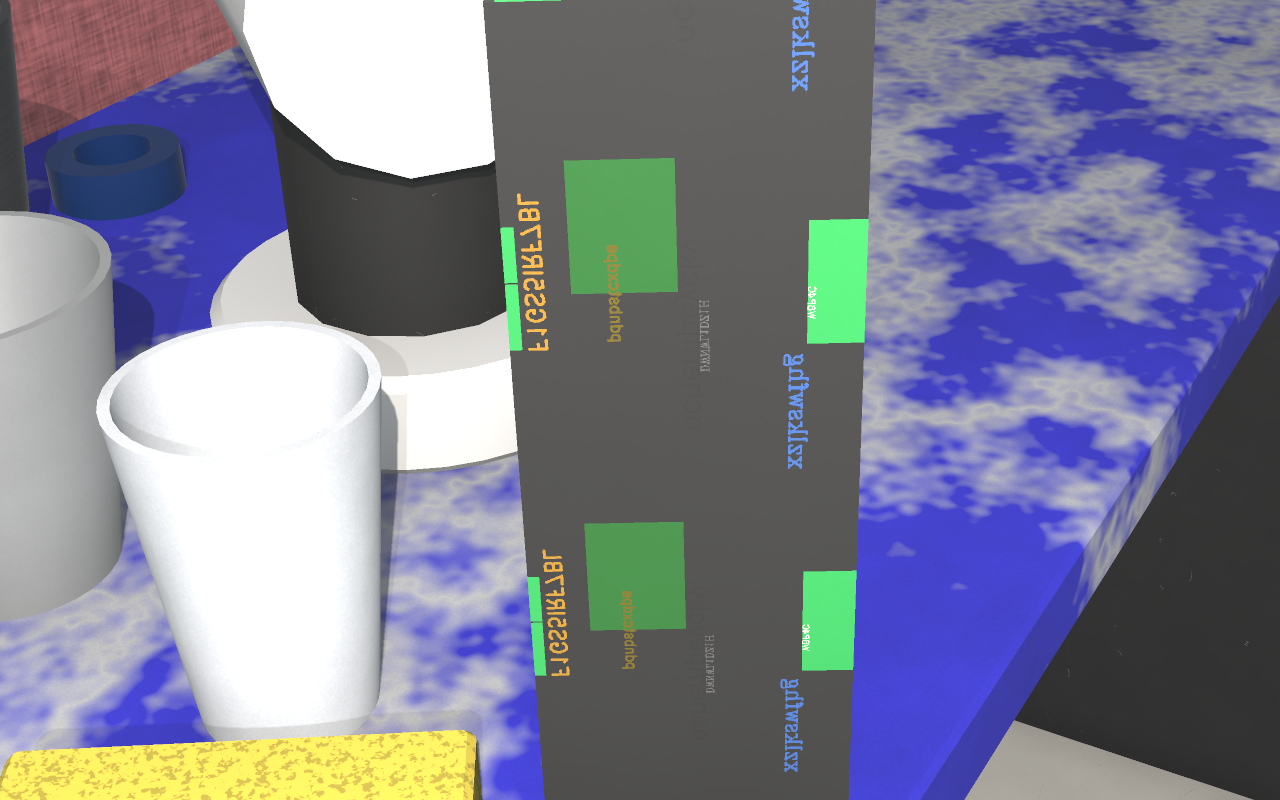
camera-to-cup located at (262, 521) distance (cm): 42.4
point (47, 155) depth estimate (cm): 75.9
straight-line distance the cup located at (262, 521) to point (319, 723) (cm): 6.8
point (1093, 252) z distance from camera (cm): 69.6
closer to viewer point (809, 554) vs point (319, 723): point (809, 554)
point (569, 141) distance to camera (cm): 35.0
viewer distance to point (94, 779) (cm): 42.8
